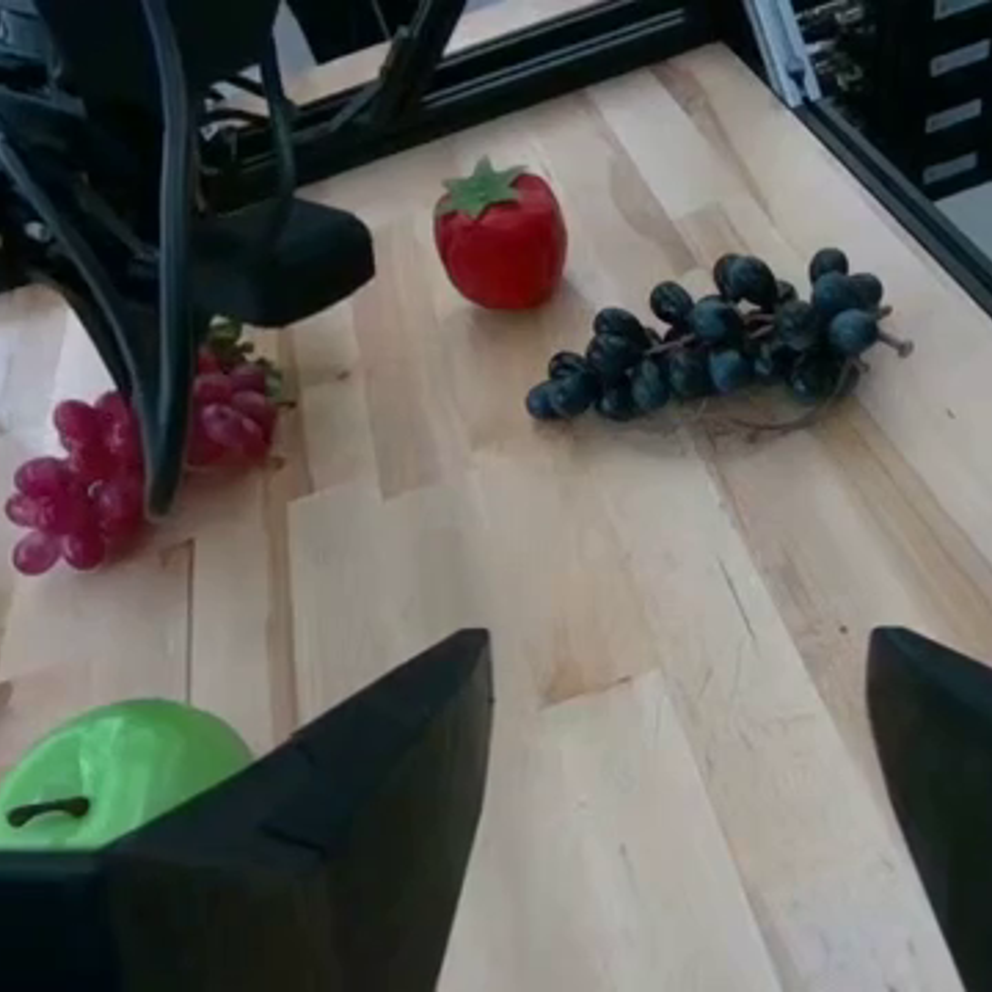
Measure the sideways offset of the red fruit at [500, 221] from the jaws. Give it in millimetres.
left by 59

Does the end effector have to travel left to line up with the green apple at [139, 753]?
Yes.

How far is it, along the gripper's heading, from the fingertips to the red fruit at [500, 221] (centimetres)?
33.4

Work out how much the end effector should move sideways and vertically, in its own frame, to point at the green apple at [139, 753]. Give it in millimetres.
left by 143; down by 99

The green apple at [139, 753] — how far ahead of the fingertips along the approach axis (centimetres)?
11.7

